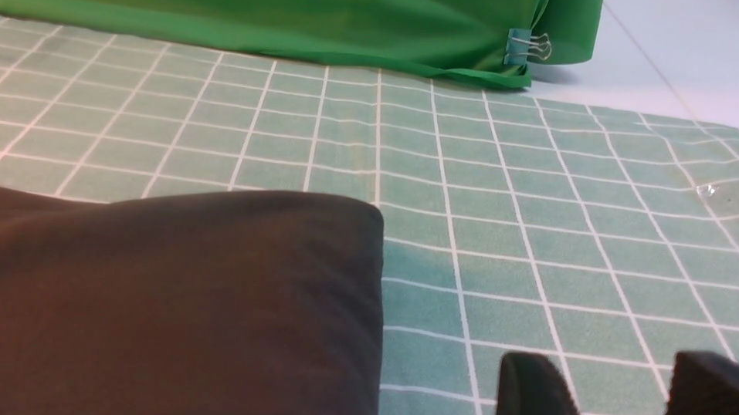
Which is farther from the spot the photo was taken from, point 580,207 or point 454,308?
Point 580,207
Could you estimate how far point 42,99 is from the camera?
About 0.512 m
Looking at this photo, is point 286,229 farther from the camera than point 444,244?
No
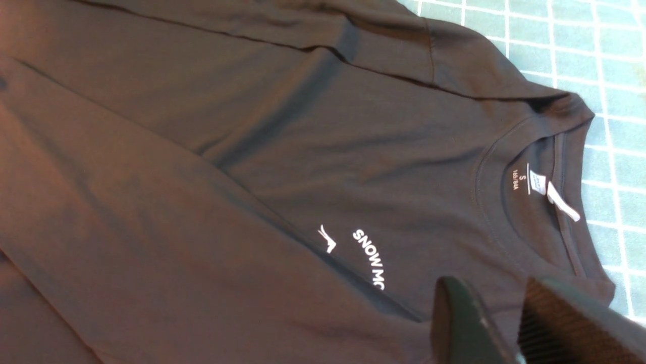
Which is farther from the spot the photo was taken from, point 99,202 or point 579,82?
Point 579,82
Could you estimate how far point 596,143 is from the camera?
About 0.432 m
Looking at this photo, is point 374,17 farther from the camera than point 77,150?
Yes
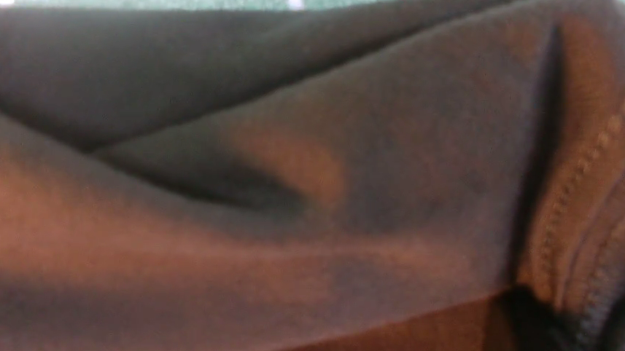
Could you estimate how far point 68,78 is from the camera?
About 0.115 m
